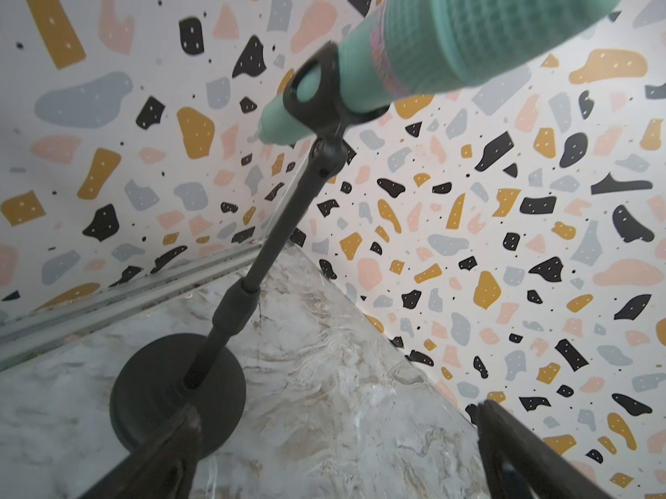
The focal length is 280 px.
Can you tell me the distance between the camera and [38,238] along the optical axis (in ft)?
0.832

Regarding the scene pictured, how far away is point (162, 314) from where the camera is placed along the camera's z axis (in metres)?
0.311

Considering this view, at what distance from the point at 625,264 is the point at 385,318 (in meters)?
0.380

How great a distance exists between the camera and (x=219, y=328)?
0.209m

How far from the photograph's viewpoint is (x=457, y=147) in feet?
1.497

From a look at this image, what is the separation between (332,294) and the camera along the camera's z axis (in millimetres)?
531

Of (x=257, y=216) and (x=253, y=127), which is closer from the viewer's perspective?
(x=253, y=127)

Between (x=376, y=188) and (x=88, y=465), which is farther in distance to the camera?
(x=376, y=188)

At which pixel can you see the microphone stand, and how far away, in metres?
[245, 281], 0.196 metres

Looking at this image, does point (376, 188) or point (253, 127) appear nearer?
point (253, 127)

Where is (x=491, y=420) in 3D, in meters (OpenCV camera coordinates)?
(0.049, 0.049, 0.084)

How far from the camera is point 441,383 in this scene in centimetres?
54.7

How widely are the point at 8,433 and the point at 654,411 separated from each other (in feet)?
2.518

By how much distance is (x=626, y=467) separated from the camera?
445 mm

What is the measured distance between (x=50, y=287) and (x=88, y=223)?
0.079 m

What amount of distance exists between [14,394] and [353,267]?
0.467m

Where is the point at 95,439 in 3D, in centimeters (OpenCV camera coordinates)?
(-18.3, 13.7, 21.2)

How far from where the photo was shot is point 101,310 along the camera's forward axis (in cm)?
30.4
